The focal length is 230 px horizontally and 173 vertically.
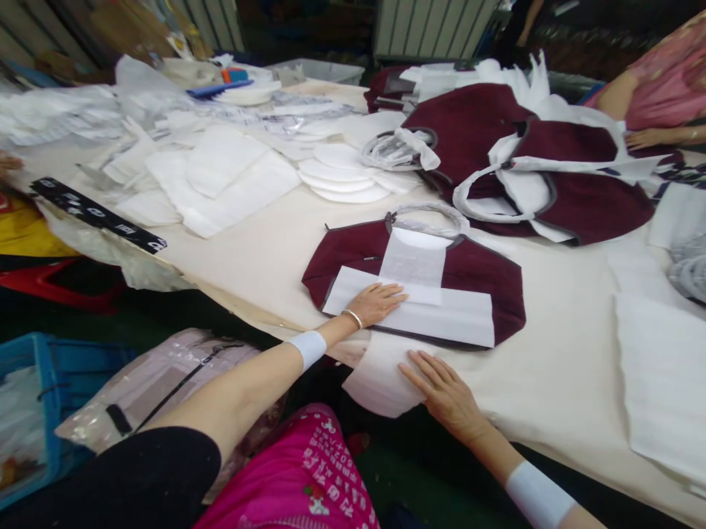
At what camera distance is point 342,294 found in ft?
1.643

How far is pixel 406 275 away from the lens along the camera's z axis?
1.819 ft

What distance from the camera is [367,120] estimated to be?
965 mm

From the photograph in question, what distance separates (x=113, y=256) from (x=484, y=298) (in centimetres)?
109.5

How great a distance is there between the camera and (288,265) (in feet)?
1.873

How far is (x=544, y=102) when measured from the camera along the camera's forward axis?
756 mm

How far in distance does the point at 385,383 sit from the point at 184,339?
23.48 inches

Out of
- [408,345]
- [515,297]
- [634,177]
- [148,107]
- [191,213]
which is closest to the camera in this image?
[408,345]

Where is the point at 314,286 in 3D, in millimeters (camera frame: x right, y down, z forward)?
(-85, 64, 508)

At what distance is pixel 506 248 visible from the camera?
0.651 m

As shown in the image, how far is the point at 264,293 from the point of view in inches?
21.12

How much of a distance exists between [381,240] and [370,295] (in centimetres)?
20.8

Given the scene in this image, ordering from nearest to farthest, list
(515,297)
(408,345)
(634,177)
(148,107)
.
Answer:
1. (408,345)
2. (515,297)
3. (634,177)
4. (148,107)

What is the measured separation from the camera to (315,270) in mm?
526

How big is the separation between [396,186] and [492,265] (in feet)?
1.419

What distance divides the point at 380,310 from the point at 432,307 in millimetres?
120

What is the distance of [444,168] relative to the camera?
27.93 inches

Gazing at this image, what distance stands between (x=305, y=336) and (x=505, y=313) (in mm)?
405

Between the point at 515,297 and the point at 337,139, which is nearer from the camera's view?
the point at 515,297

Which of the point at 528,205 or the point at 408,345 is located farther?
the point at 528,205

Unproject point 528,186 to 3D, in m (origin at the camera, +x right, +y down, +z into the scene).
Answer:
(0.487, -0.287, 0.649)

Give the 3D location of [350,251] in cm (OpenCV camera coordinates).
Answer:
(-0.6, -4.5, 58.6)
